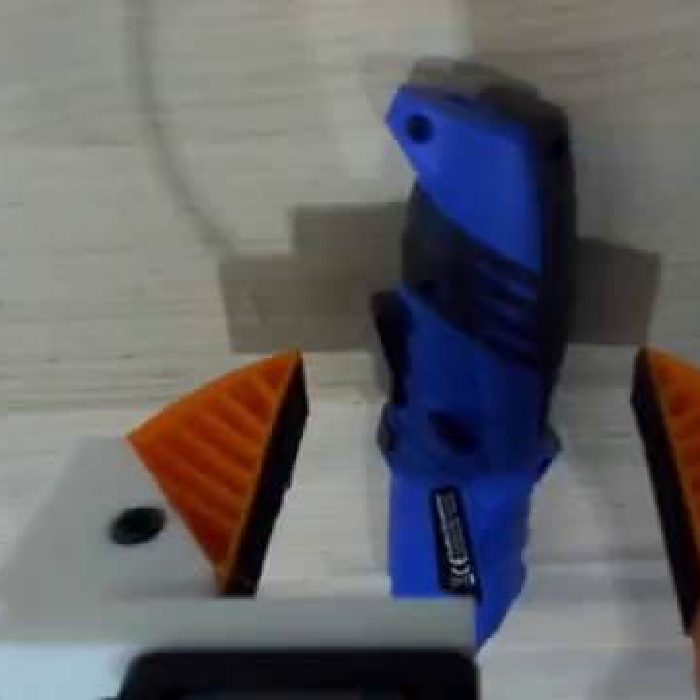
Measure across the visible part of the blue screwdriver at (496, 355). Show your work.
Actual span ≈ 5.0 cm
Opposite edges: (382, 347), (561, 360)
Span in pixels = √((561 − 382)² + (360 − 347)²) = 179 px
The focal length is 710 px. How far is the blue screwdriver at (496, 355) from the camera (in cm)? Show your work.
Depth = focal length × actual span / span in pixels = 710 × 5.0 / 179 = 19.8 cm
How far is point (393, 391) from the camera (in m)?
0.206
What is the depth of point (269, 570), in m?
0.290
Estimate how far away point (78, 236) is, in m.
0.211
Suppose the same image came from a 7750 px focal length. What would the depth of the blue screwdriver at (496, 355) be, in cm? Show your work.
Depth = focal length × actual span / span in pixels = 7750 × 5.0 / 179 = 216.5 cm
